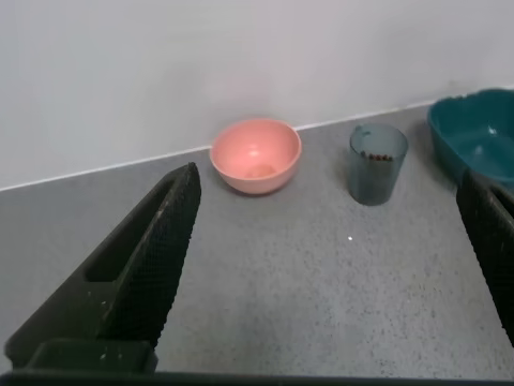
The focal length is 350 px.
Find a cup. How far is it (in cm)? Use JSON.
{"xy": [377, 162], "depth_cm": 48.0}
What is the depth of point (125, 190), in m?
0.615
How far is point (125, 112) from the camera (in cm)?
59.3
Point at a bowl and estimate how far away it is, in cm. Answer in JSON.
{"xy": [256, 153], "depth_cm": 62.7}
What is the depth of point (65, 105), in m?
0.560
